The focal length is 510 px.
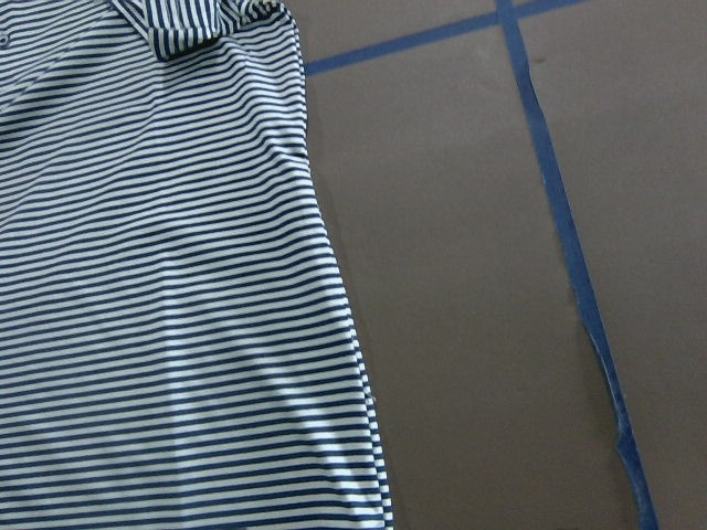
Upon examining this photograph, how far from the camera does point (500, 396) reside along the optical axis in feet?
0.869

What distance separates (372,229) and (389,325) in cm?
5.8

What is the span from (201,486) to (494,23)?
0.324m

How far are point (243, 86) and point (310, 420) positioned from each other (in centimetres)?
21.8

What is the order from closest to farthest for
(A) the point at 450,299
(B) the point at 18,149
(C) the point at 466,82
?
(A) the point at 450,299
(C) the point at 466,82
(B) the point at 18,149

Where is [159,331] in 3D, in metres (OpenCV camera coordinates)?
(-0.118, 0.042, 0.309)

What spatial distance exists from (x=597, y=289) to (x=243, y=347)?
197mm

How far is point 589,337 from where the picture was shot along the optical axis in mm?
262

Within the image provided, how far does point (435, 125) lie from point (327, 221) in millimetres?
88

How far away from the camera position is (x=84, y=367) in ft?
1.036

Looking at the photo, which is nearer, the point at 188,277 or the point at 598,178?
the point at 598,178

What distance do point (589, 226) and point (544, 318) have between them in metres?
0.056

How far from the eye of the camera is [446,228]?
293mm

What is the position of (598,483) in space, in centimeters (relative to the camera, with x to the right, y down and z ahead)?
(11.7, 10.6, 24.6)

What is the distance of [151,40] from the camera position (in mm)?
358

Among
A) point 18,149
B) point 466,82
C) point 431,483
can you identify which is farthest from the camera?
point 18,149

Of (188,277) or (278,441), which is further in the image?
(188,277)

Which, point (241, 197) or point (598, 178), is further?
point (241, 197)

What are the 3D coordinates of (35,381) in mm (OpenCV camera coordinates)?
(-201, 74, 320)

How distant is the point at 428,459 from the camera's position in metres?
0.265

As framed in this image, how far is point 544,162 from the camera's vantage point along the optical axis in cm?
28.9

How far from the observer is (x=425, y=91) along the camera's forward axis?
1.037ft

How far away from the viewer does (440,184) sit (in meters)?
0.299
